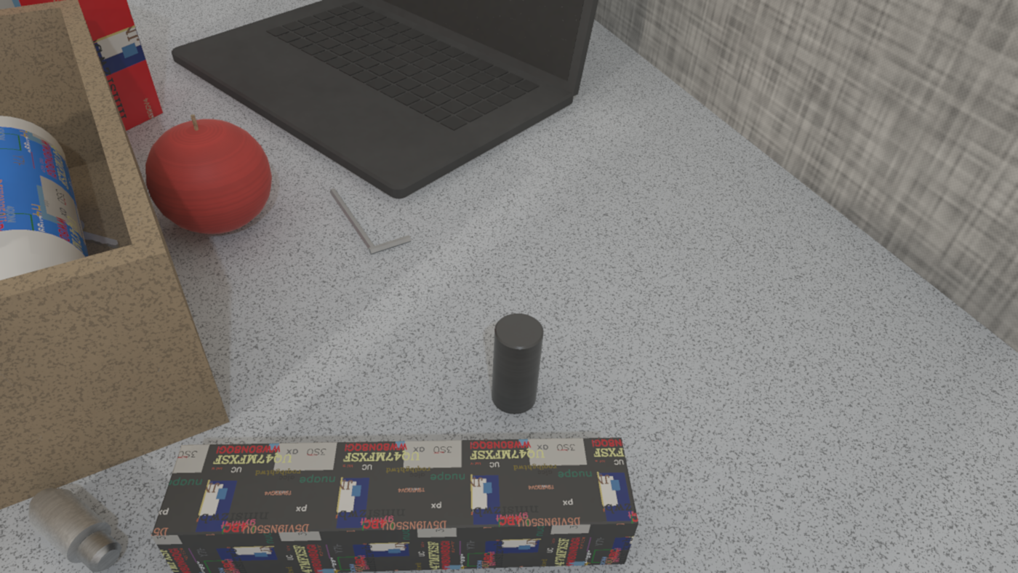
Which one is more in the foreground, the cylinder at pixel (516, 363) or point (380, 134)?
The cylinder at pixel (516, 363).
Which one is more in the foreground, the plug at pixel (73, 529) or point (16, 235)?
The plug at pixel (73, 529).
Which one is more in the foreground, the laptop at pixel (402, 78) or the hex key at pixel (362, 232)?
The hex key.
Which one is more in the foreground, point (199, 310) or point (518, 492)?
Point (518, 492).
